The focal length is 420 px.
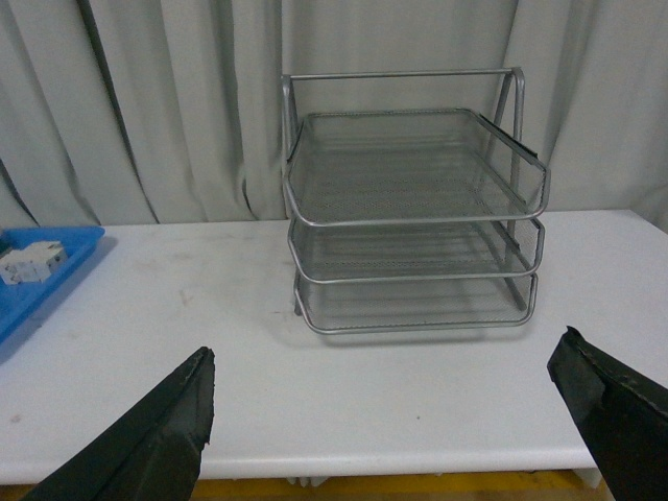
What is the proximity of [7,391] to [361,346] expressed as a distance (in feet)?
1.26

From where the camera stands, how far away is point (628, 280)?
57.4cm

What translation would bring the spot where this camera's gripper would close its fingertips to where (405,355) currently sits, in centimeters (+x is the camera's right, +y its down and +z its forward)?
(7.2, 8.9, 36.5)

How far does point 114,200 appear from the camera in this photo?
2.360 feet

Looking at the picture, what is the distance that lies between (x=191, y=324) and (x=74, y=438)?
17.3cm

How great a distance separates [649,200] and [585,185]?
0.13m

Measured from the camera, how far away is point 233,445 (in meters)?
0.38

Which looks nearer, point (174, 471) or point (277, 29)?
point (174, 471)

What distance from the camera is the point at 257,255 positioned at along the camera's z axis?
65.9 centimetres

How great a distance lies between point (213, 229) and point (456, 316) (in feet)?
1.47

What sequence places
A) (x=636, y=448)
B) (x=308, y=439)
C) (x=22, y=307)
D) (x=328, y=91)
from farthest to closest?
(x=328, y=91) → (x=22, y=307) → (x=308, y=439) → (x=636, y=448)

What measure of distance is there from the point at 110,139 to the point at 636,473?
74.4 centimetres

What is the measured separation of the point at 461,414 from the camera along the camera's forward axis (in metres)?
0.40

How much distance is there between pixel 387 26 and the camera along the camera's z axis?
0.58m

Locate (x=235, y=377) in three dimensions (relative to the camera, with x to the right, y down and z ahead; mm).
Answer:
(-106, 130, 444)

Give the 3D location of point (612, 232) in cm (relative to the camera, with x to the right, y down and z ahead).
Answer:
(46.2, -3.9, 68.5)

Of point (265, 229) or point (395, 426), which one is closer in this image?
point (395, 426)

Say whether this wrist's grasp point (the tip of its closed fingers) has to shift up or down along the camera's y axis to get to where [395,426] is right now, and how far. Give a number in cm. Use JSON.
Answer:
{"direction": "down", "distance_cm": 13.7}

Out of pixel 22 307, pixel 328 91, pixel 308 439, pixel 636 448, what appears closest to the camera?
pixel 636 448

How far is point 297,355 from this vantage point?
18.53 inches

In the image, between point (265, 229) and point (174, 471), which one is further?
point (265, 229)

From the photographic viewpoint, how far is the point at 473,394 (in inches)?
16.38

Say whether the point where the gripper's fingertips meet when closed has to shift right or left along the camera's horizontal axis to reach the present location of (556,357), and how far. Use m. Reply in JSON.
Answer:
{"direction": "right", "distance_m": 0.046}

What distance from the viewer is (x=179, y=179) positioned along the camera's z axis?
698 mm

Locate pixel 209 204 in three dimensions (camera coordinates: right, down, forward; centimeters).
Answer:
(-21.7, -8.9, 71.8)

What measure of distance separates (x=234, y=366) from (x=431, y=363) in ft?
0.71

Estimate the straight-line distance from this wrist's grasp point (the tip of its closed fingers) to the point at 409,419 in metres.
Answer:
0.33
